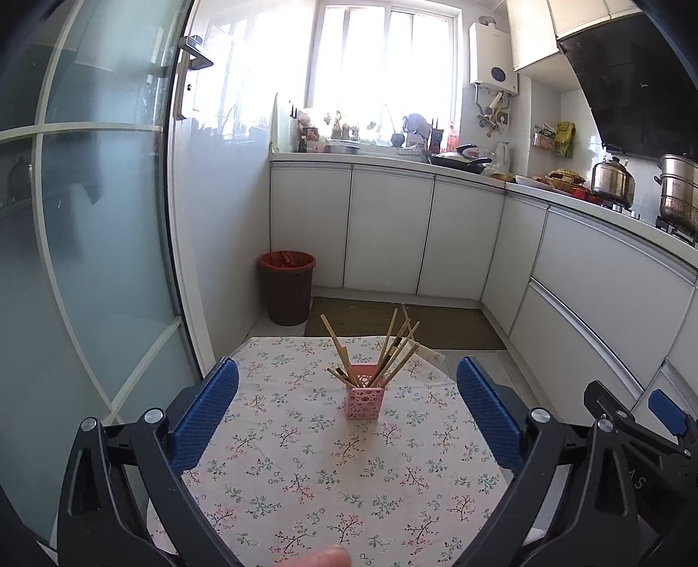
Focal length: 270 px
1. Verify: width of the brown bin at (287, 288) > 12 cm? Reply YES or NO.
YES
2. longest dimension the brown bin at (287, 288)
[centimetres] Digits only.
36.9
3. Between the worktop at (306, 480) and the brown bin at (287, 288), which is further from where the shot was taken?
brown bin
4. The pink holder at (362, 399) — depth? [centimetres] Digits only.
48.1
